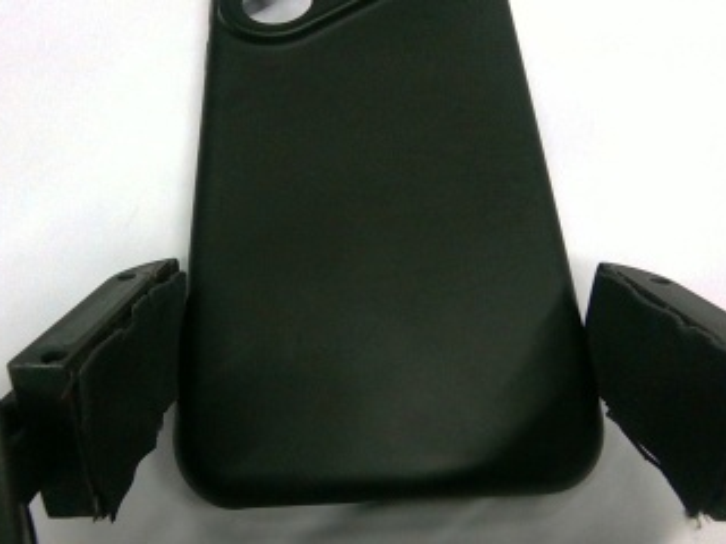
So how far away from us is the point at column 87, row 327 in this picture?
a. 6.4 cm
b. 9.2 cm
a. 6.4 cm
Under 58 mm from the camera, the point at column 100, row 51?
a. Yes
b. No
b. No
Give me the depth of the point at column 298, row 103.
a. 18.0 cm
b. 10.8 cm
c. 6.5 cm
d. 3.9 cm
b. 10.8 cm
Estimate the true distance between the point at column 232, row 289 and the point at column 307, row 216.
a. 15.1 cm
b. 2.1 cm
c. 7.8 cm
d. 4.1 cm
b. 2.1 cm
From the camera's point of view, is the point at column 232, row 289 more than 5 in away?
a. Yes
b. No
b. No
